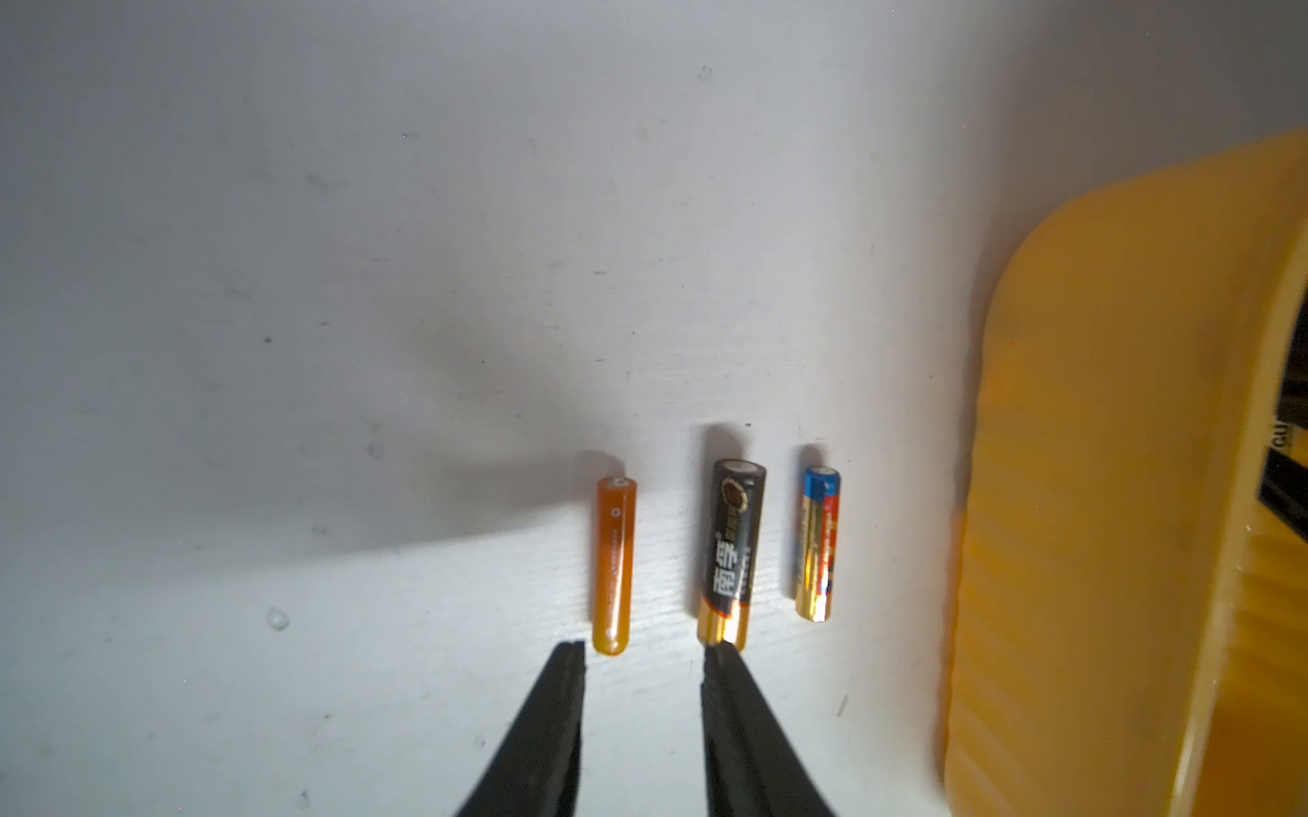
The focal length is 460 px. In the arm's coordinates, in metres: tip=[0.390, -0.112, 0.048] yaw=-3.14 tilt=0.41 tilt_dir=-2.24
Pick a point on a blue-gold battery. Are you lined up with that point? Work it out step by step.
Blue-gold battery: pixel (819, 544)
Where the gripper would land: (623, 590)
Error right in the image ~ 0.057 m
Error up in the image ~ 0.005 m
Image right, in the arm's axes = (cos(yaw), sin(yaw)) = (cos(-3.14), sin(-3.14)) = (-1.000, -0.002)
Image up, in the arm's axes = (-sin(yaw), cos(yaw)) = (0.002, -1.000)
Move = error right * image right + error up * image up = 0.057 * (-1.000, -0.002) + 0.005 * (0.002, -1.000) = (-0.057, -0.005) m
New position = tip + move = (0.390, -0.112) + (-0.057, -0.005) = (0.333, -0.117) m
Distance to move = sqrt((-0.057)**2 + (-0.005)**2) = 0.057 m
Lined up (within 0.02 m)? 0.057 >= 0.02, so no
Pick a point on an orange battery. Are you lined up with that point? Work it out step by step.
Orange battery: pixel (613, 566)
Where the gripper would land: (623, 590)
Error right in the image ~ -0.003 m
Error up in the image ~ 0.006 m
Image right, in the arm's axes = (cos(yaw), sin(yaw)) = (cos(-3.14), sin(-3.14)) = (-1.000, -0.002)
Image up, in the arm's axes = (-sin(yaw), cos(yaw)) = (0.002, -1.000)
Move = error right * image right + error up * image up = -0.003 * (-1.000, -0.002) + 0.006 * (0.002, -1.000) = (0.003, -0.006) m
New position = tip + move = (0.390, -0.112) + (0.003, -0.006) = (0.393, -0.118) m
Distance to move = sqrt(0.003**2 + (-0.006)**2) = 0.007 m
Lined up (within 0.02 m)? 0.007 < 0.02, so yes
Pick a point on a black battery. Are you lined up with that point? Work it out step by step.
Black battery: pixel (733, 551)
Where the gripper would land: (623, 590)
Error right in the image ~ 0.028 m
Error up in the image ~ 0.009 m
Image right, in the arm's axes = (cos(yaw), sin(yaw)) = (cos(-3.14), sin(-3.14)) = (-1.000, -0.002)
Image up, in the arm's axes = (-sin(yaw), cos(yaw)) = (0.002, -1.000)
Move = error right * image right + error up * image up = 0.028 * (-1.000, -0.002) + 0.009 * (0.002, -1.000) = (-0.028, -0.009) m
New position = tip + move = (0.390, -0.112) + (-0.028, -0.009) = (0.362, -0.121) m
Distance to move = sqrt((-0.028)**2 + (-0.009)**2) = 0.029 m
Lined up (within 0.02 m)? 0.029 >= 0.02, so no
